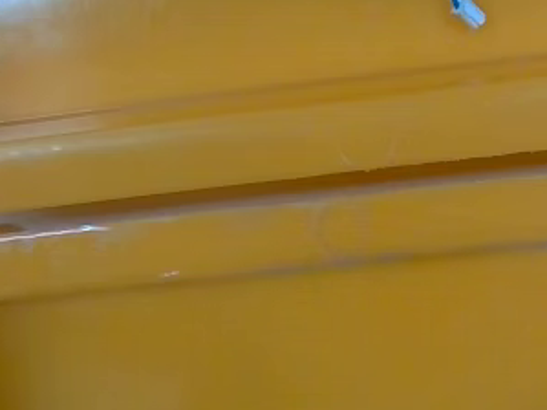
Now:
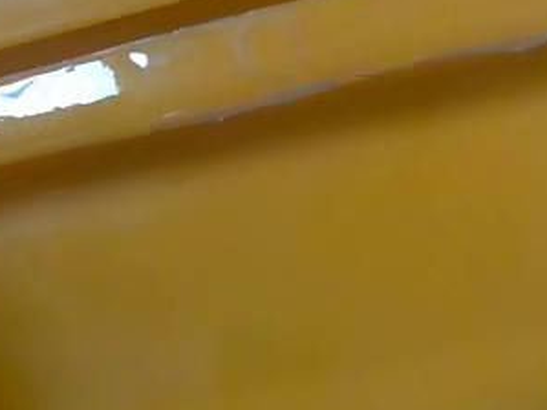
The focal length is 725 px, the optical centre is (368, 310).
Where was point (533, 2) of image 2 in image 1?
out of view
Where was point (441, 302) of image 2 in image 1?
[436, 409]
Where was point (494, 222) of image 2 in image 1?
[489, 346]
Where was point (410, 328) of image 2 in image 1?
out of view
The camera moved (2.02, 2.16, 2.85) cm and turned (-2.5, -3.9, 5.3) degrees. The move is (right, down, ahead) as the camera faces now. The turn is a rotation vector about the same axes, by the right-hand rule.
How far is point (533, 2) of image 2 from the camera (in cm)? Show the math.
Same point in image 1: out of view, so can't triangulate
Estimated depth: about 12.3 cm
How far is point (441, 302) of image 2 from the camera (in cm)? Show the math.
Same point in image 1: (436, 409)
Lens distortion: small
Without the rotation = (436, 409) rotated by (2.5, 3.9, -5.3) degrees = (493, 369)
Shift in y = 369 - 302 = 67 px
Pixels from centre = 369 - 310 = 59 px
Depth = (focal length * move down - pixels from centre * move ahead) / shift = (725 * 2.16 - 59 * 2.85) / 67 = (1566 - 168.15) / 67 = 1397.85 / 67 = 20.9 cm
